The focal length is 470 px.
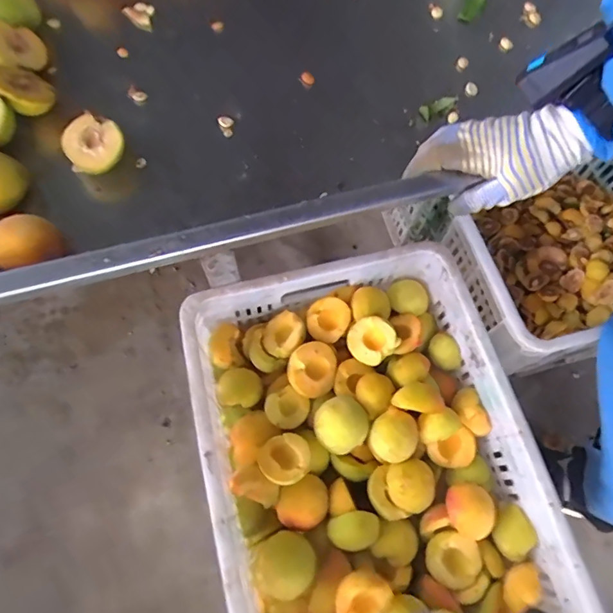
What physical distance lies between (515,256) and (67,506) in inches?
30.26

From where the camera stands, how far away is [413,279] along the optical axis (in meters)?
0.657

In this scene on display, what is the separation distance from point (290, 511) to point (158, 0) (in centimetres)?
60.9

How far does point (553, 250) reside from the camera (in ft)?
2.257

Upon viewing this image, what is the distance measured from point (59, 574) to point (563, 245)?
86.7 centimetres

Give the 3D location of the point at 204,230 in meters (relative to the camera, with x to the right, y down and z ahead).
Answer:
(-0.090, -0.066, 0.407)

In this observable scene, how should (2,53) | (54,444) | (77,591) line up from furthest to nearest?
(54,444), (77,591), (2,53)

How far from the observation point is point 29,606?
24.76 inches

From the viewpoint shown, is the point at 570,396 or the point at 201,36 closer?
the point at 201,36

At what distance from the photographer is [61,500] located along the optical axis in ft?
2.221

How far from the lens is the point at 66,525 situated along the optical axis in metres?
0.662

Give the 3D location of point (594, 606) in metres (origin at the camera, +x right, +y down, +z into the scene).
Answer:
(0.283, 0.295, 0.458)

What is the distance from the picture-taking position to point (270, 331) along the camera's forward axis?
622 mm

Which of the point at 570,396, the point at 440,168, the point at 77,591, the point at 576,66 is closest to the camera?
the point at 576,66

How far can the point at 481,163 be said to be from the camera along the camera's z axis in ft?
1.410

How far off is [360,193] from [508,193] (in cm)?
13.8

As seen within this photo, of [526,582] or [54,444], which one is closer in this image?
[526,582]

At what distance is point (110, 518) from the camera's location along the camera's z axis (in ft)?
2.202

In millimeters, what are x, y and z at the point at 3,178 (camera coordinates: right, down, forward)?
(-295, -124, 455)

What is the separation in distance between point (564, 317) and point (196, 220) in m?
0.523

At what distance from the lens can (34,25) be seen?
528 mm

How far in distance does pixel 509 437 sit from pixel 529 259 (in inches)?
11.66

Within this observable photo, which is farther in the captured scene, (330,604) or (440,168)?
(330,604)
